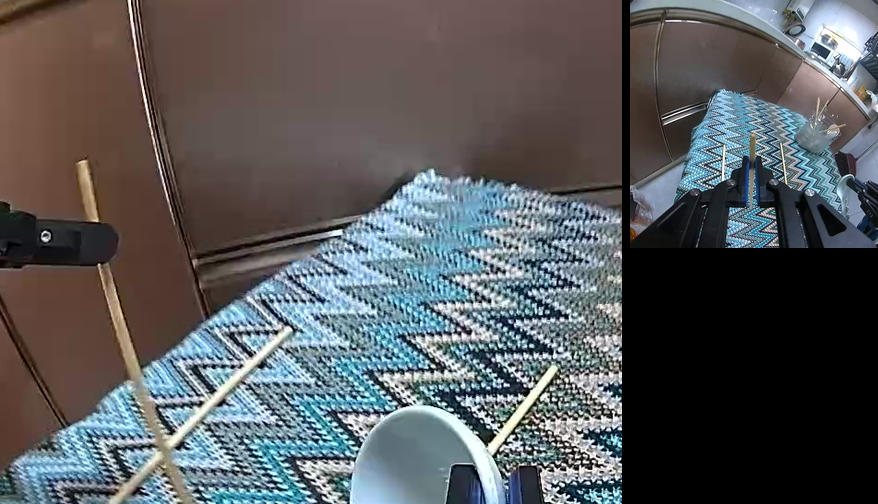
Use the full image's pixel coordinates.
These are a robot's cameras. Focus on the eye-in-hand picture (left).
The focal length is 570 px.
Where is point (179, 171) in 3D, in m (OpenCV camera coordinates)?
(-0.140, -0.085, 0.583)

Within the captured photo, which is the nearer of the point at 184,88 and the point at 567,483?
the point at 567,483

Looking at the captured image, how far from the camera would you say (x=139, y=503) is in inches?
11.97

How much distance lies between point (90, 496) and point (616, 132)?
2.102 ft

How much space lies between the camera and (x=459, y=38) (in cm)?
53.6

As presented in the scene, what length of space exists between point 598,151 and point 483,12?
227 millimetres

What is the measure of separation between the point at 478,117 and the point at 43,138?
0.46m

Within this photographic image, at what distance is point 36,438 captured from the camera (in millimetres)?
723

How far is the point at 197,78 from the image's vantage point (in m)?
0.54

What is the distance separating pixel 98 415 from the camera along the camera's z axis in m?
0.37

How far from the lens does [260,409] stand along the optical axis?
13.90 inches

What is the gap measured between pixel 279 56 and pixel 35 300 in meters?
0.39

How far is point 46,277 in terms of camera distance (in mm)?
622

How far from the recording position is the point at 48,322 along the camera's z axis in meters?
0.65

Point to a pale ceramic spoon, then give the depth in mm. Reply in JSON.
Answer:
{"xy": [403, 474], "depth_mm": 131}

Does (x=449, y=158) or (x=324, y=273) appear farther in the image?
(x=449, y=158)

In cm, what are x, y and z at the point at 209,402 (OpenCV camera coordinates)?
(-7.0, 9.5, 36.2)

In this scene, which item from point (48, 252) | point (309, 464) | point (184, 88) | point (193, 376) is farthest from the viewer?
point (184, 88)
